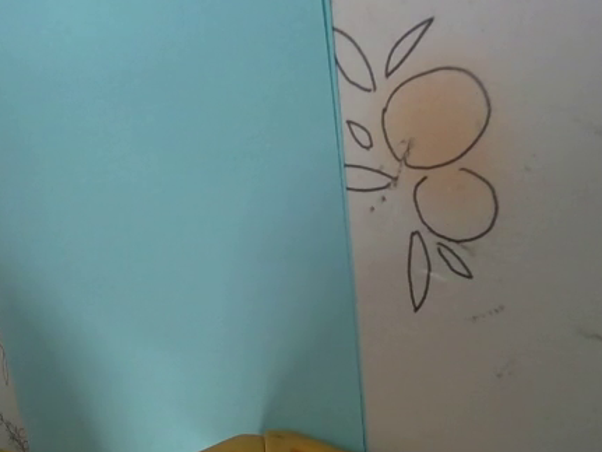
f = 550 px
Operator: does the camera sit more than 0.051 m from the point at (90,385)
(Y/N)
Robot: Y.
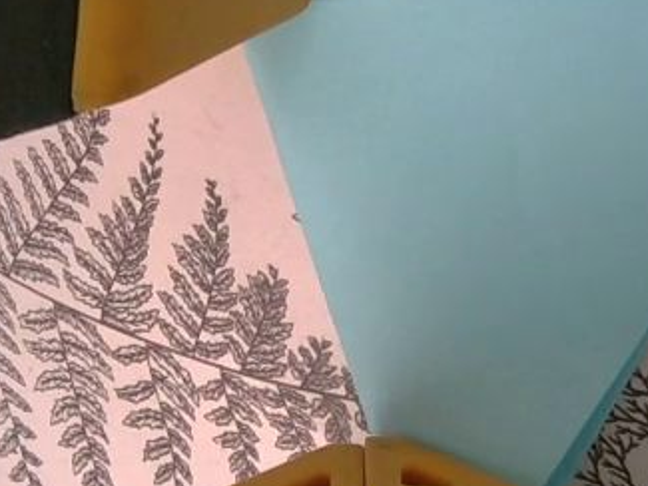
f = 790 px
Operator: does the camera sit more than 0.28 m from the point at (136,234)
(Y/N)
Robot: N.
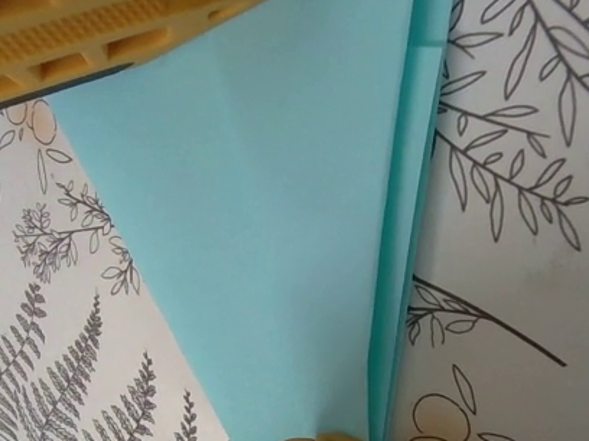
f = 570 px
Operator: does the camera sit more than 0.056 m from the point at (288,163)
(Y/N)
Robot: Y.
